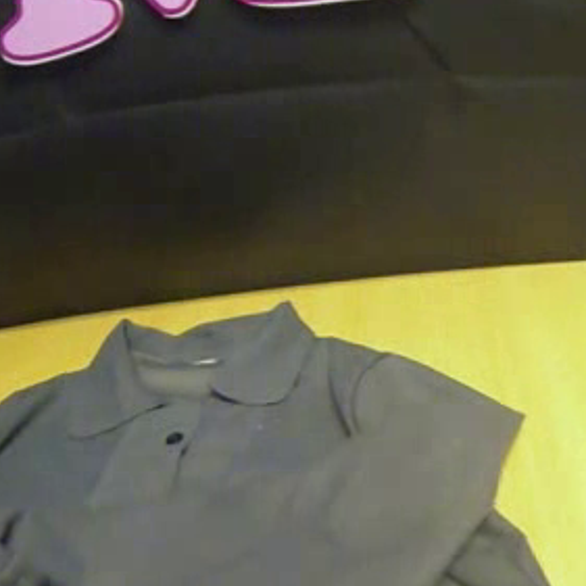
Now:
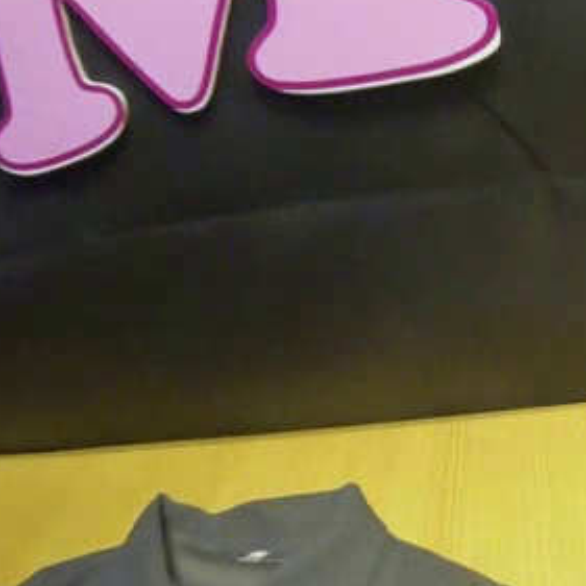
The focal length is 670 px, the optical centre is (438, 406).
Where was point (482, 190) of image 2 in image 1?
[397, 87]
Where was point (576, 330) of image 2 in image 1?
[466, 204]
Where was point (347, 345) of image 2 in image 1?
[277, 213]
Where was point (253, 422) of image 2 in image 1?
[188, 287]
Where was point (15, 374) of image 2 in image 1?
out of view
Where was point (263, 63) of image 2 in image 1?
out of view
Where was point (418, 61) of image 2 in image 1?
out of view
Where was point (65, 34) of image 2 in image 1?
out of view
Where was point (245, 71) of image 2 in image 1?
out of view
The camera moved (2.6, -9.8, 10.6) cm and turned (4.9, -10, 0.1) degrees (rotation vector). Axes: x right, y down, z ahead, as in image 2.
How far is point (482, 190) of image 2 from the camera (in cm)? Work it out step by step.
Match in image 1: (397, 87)
Lens distortion: too large to triangulate
Estimated depth ≈ 41.3 cm
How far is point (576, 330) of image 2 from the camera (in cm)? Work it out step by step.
Match in image 1: (466, 204)
Lens distortion: too large to triangulate
Estimated depth ≈ 49.6 cm
